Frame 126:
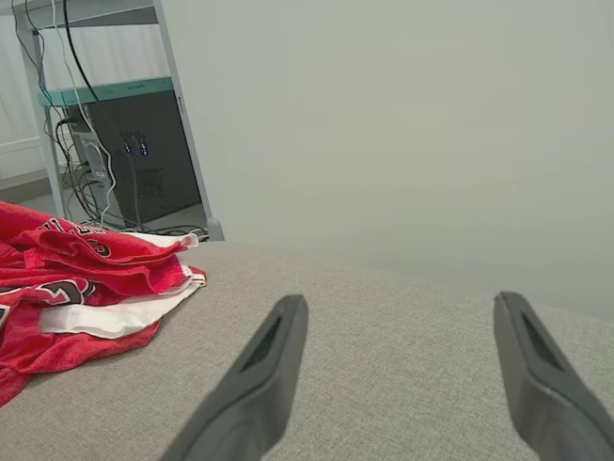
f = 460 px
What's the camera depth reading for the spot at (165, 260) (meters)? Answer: 0.486
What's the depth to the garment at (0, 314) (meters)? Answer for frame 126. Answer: 0.364
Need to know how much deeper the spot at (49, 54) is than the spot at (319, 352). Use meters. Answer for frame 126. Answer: 1.520
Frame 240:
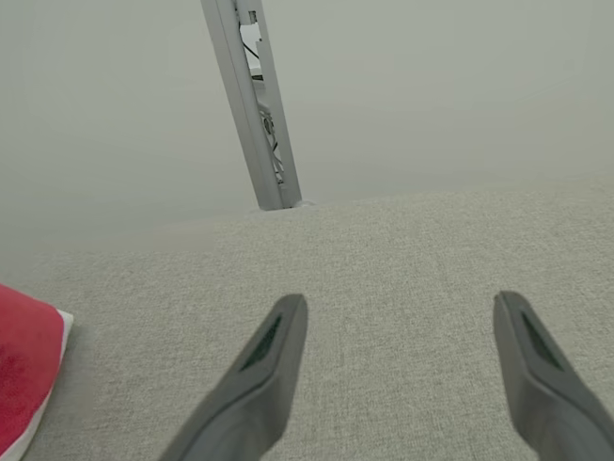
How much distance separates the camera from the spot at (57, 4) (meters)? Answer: 0.629
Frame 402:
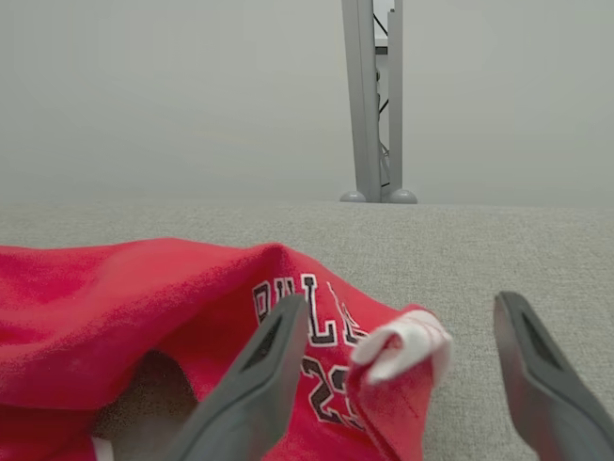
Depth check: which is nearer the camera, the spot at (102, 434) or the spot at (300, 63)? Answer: spot at (102, 434)
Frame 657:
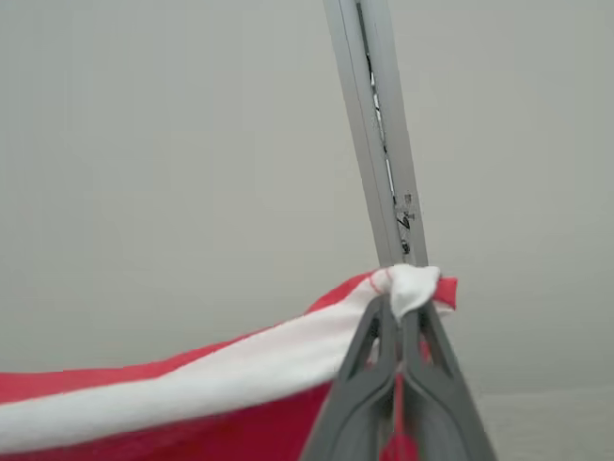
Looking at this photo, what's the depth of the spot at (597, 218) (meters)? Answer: 0.550
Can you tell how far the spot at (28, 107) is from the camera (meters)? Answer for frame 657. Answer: 0.740
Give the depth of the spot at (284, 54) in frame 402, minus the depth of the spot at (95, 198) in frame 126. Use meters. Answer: -1.356
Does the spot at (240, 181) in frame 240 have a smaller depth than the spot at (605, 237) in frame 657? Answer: No.
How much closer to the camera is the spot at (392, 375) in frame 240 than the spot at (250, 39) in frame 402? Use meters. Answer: 0.396
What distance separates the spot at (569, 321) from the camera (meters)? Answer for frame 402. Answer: 0.218
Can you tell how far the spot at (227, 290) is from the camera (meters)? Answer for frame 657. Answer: 0.739
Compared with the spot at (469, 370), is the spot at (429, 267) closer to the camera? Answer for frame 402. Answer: No.
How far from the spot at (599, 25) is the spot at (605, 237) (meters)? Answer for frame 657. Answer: 0.256
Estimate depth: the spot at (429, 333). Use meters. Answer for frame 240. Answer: 0.236
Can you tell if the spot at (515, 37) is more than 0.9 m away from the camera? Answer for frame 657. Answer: No.
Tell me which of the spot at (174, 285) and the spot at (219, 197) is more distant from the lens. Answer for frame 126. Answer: spot at (219, 197)
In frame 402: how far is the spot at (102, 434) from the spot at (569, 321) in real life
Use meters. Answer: 0.218
